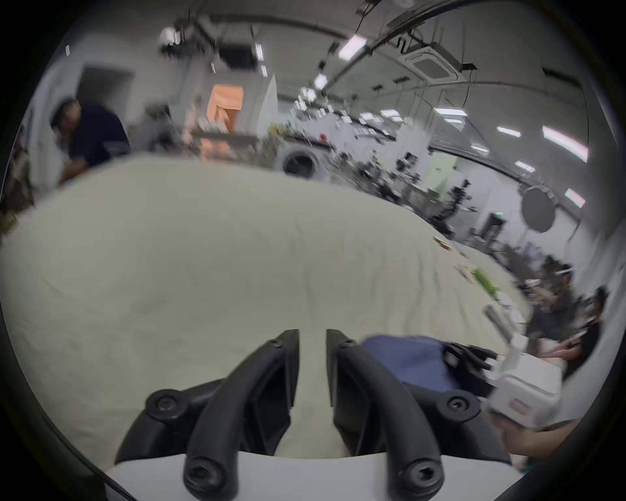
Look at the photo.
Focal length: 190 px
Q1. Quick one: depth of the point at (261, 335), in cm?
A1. 19.9 centimeters.

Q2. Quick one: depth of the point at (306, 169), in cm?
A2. 215.0 centimeters.

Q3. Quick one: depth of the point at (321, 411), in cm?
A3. 14.4 centimeters.

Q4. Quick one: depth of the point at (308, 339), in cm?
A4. 21.6 centimeters.

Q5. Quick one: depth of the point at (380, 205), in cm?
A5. 101.2 centimeters.

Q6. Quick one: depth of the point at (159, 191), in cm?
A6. 39.6 centimeters.

